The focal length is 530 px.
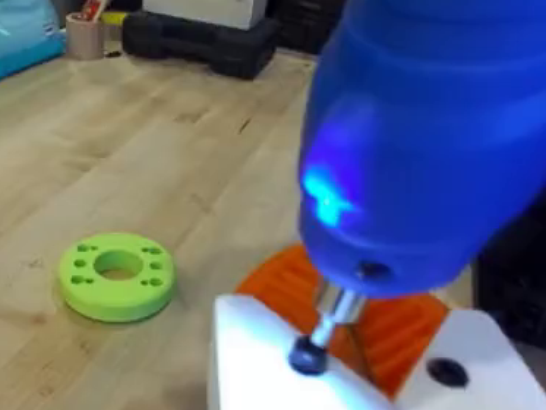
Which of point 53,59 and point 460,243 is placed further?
point 53,59

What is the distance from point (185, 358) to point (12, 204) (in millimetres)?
239

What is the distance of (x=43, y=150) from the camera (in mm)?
562

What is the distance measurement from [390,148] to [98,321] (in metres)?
0.325

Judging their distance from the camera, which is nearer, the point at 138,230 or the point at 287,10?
the point at 138,230

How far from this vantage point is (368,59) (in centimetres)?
9.0

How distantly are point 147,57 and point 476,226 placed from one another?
2.770 ft

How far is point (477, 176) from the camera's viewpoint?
0.092 metres

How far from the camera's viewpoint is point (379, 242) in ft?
0.332

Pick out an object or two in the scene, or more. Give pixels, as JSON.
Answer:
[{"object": "screw", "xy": [311, 355]}]

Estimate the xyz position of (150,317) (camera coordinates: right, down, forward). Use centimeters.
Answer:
(-9.1, 8.3, 38.3)

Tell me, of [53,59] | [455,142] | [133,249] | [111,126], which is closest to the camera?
[455,142]

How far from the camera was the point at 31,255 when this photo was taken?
41.3cm

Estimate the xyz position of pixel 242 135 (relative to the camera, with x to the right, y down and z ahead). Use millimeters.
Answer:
(-40, -87, 675)

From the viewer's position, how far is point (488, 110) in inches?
3.42

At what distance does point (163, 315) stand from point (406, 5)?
1.109 feet

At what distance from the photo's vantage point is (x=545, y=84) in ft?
0.285

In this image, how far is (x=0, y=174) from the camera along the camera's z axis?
1.656 feet
